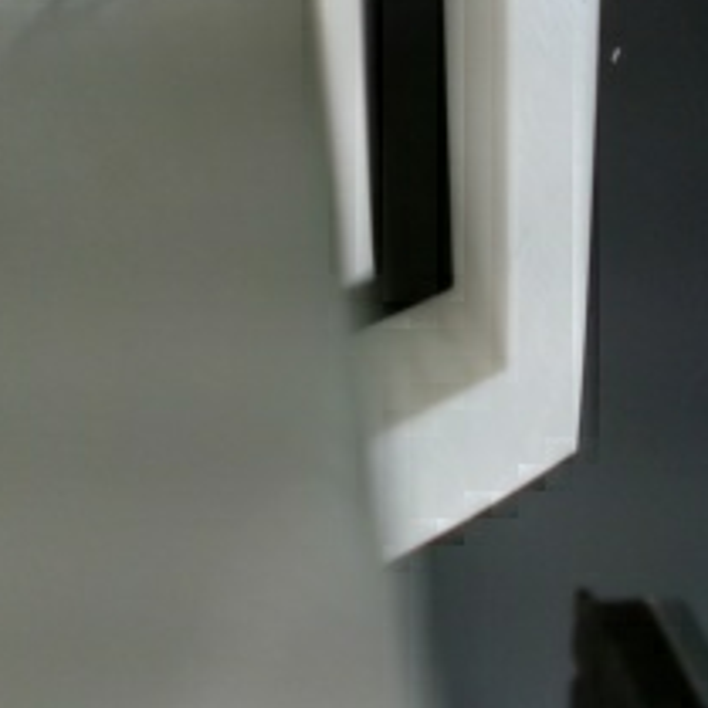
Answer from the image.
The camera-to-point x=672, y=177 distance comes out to 15.5 cm.
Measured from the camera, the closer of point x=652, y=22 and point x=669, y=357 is point x=652, y=22.
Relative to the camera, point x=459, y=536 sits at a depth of 16.6 cm.
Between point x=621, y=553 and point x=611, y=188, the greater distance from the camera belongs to point x=621, y=553.
